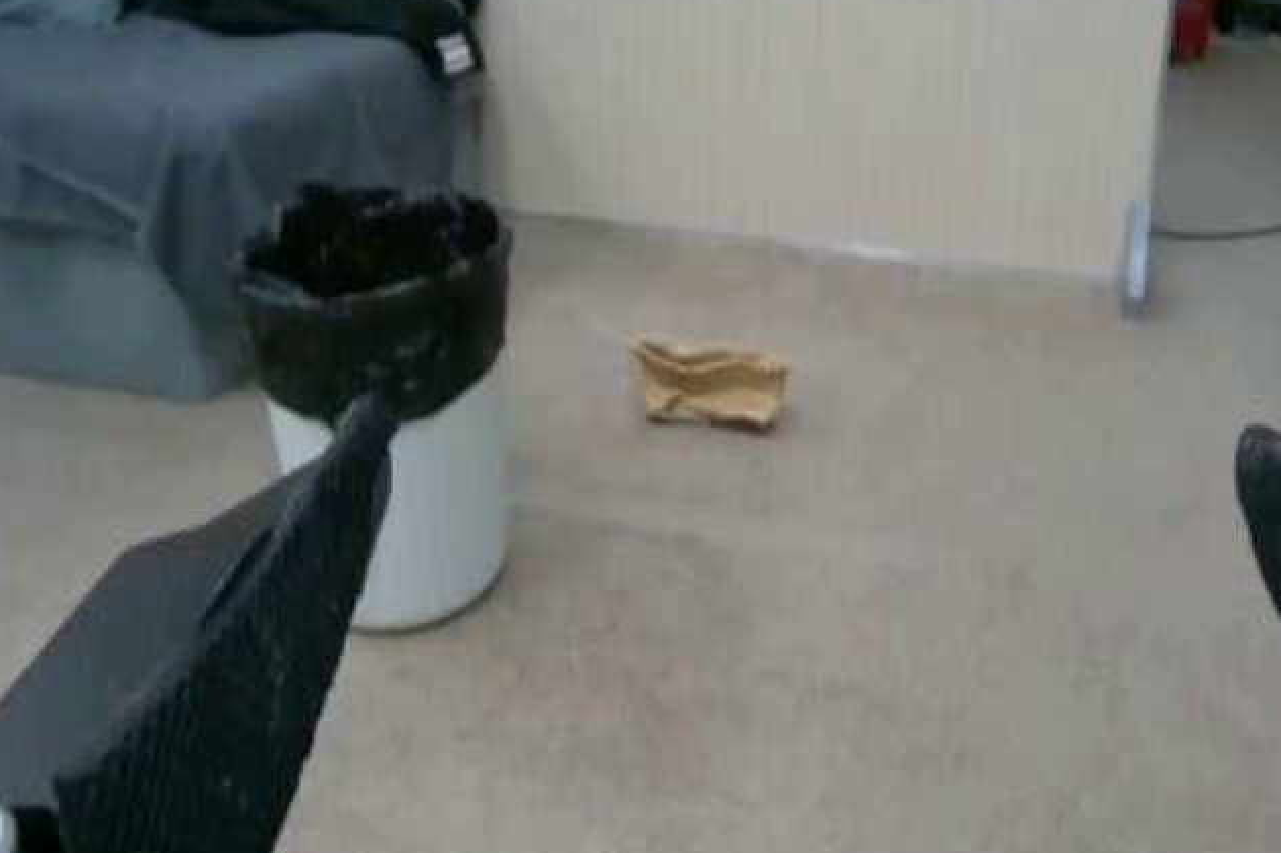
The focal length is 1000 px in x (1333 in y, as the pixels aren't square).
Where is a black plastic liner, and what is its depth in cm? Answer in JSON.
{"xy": [347, 330], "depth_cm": 79.9}
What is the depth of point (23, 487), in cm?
111.5
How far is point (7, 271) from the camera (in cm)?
128.9
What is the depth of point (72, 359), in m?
1.313
